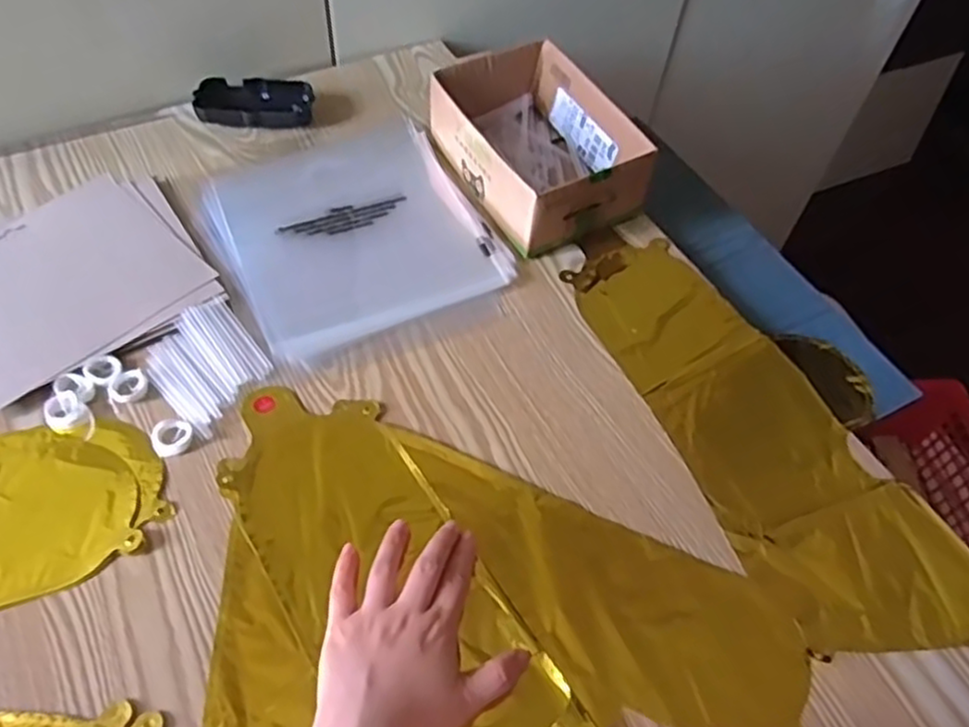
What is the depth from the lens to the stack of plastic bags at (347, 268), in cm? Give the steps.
Edge pixels: (236, 280), (463, 195)
True span across the view ≈ 20.8 cm
Span in the image = √((463 − 236)² + (280 − 195)²) = 242 px
Focal length ≈ 720 px
Depth = focal length × true span ÷ span in the image = 720 × 20.8 ÷ 242 = 61.9 cm
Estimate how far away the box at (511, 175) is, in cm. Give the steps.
Edge pixels: (465, 57), (610, 227)
True span across the view ≈ 19.7 cm
Span in the image = √((610 − 465)² + (227 − 57)²) = 223 px
Depth = focal length × true span ÷ span in the image = 720 × 19.7 ÷ 223 = 63.6 cm
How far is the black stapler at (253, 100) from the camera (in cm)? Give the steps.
Edge pixels: (191, 100), (313, 105)
True span across the view ≈ 11.7 cm
Span in the image = √((313 − 191)² + (105 − 100)²) = 122 px
Depth = focal length × true span ÷ span in the image = 720 × 11.7 ÷ 122 = 69.0 cm
